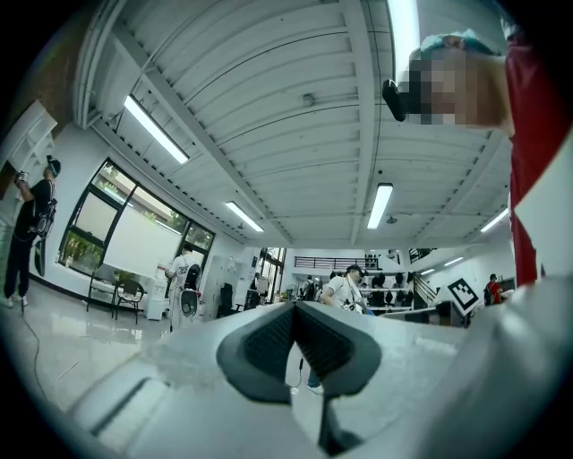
Query: What's the distance from my viewpoint to the spot at <218, 222> in m? A rough figure will do. Leave out the unit.
Result: 3.7
Query: I want the one farther from the camera, the spot at <321, 117> or the spot at <368, 203>.
Result: spot at <368, 203>
Query: distance the spot at <286, 292> and the spot at <211, 311>
Use m. A rough figure will do. Leave out the unit.
Result: 3.0
Query: I want the depth gap: how far behind the spot at <205, 147> is the spot at <286, 292> in m? A rough figure will do. Leave out the unit.
Result: 3.7
Query: Where along the depth axis is the spot at <211, 311>, counting from the camera in m? A rough figure will do. Leave out the unit.
Result: 2.9
